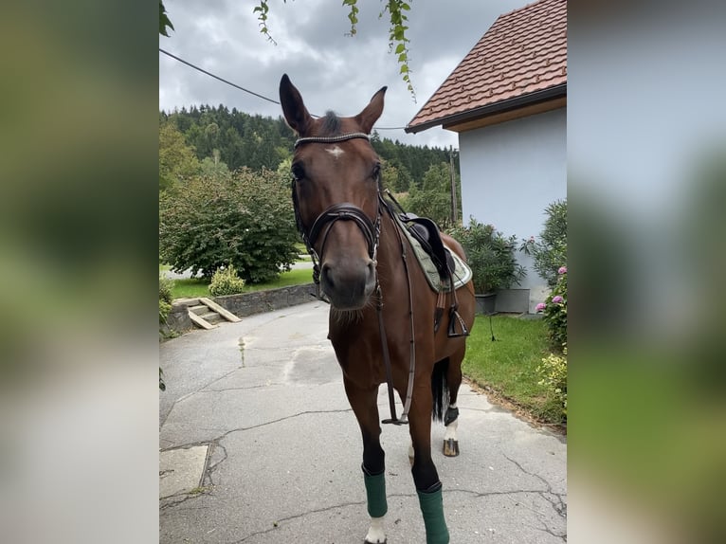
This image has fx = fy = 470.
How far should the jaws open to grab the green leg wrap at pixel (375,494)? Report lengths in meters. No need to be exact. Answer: 0.1 m
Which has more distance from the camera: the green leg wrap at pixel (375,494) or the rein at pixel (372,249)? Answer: the green leg wrap
